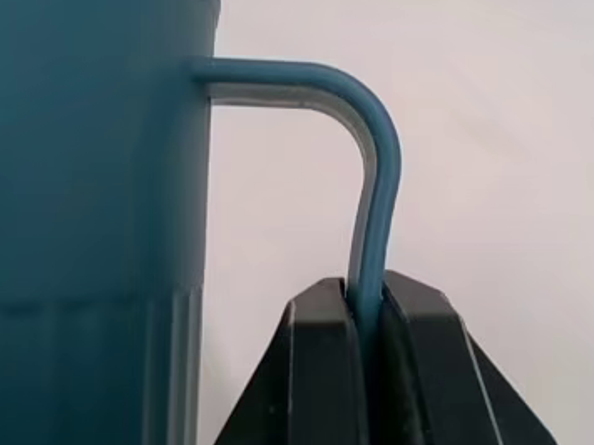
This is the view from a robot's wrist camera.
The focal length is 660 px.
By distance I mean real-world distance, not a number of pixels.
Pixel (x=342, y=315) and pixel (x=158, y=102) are 1.4 inches apart.
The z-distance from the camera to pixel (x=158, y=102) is 3.3 inches.
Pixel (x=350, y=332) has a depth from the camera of 2.9 inches.
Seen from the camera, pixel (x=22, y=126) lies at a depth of 2.8 inches.
